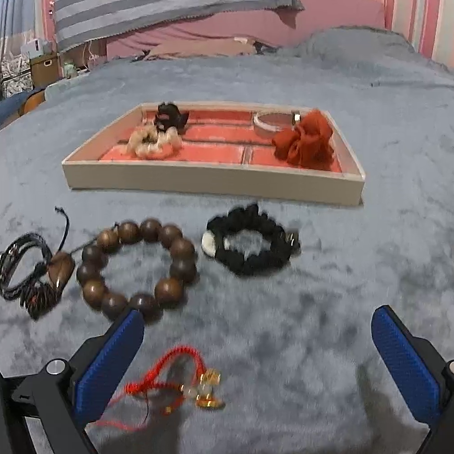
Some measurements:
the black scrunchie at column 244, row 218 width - 5.6cm
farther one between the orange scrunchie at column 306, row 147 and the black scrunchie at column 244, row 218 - The orange scrunchie
